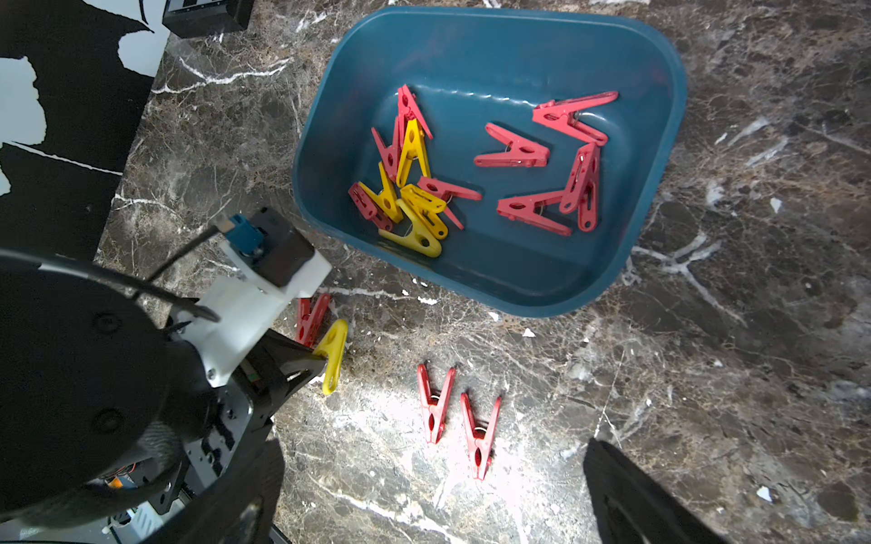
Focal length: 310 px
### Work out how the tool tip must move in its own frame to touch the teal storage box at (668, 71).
Right by 121 millimeters, up by 107 millimeters and forward by 124 millimeters.

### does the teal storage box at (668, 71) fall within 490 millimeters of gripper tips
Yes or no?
Yes.

